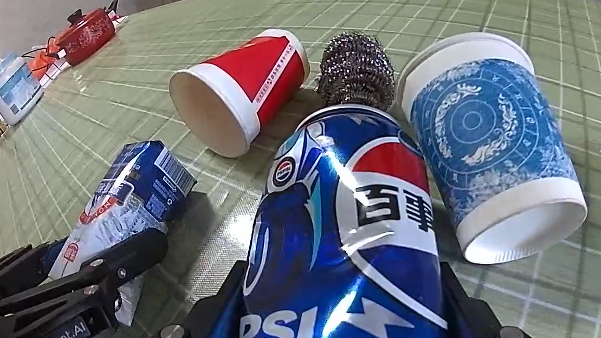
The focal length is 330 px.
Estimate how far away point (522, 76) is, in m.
0.117
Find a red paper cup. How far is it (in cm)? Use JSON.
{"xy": [239, 90], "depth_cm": 17.6}
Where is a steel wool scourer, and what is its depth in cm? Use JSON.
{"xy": [356, 69], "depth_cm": 18.1}
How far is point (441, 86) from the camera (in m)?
0.127
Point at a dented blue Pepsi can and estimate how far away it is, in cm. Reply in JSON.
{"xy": [342, 242], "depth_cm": 8.8}
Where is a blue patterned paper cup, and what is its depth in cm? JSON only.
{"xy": [489, 139], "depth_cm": 10.8}
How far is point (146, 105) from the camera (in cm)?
30.1
